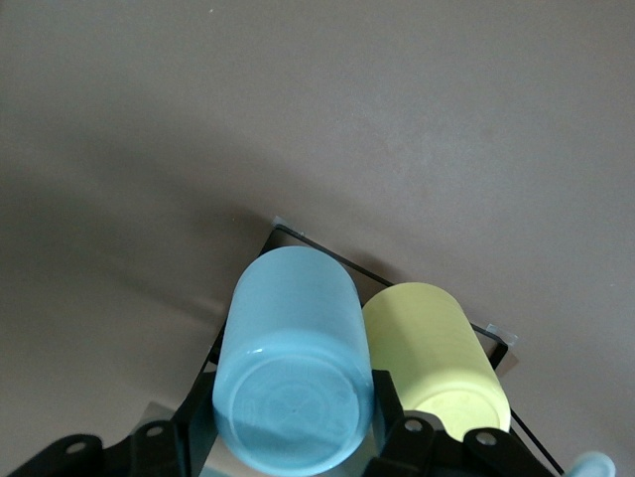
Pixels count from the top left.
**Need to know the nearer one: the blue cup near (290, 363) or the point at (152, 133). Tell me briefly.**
Going with the blue cup near (290, 363).

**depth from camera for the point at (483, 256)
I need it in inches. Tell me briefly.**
I'd estimate 12.8 inches.

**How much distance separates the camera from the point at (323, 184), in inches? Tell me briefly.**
That's 12.1 inches.

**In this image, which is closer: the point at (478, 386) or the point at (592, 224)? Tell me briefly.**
That would be the point at (478, 386).

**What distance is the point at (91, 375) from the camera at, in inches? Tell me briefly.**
Looks like 13.2 inches.

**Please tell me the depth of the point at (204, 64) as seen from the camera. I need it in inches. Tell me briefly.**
Approximately 11.2 inches.

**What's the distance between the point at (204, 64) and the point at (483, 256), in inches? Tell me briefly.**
Straight line: 10.6 inches.

